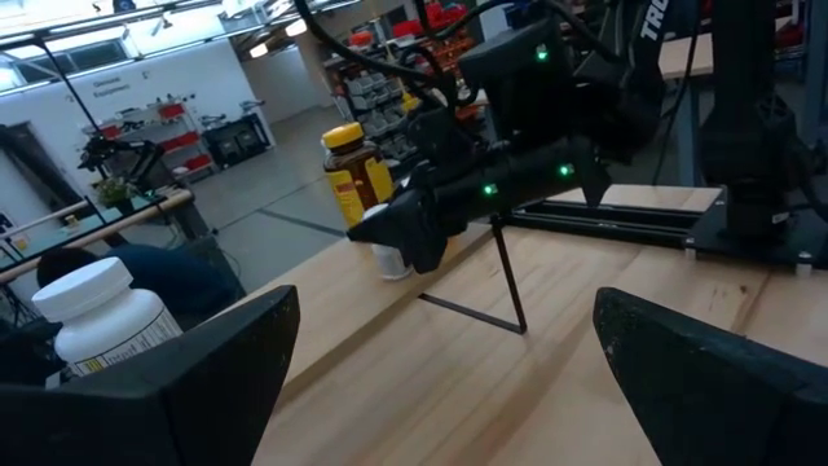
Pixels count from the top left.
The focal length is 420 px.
(1) Are the robot's fingers to the left of the white cap at 82,290?
Solution: No
(2) If only the gripper can move, must it move right to line up with the small white bottle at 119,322?
Solution: No
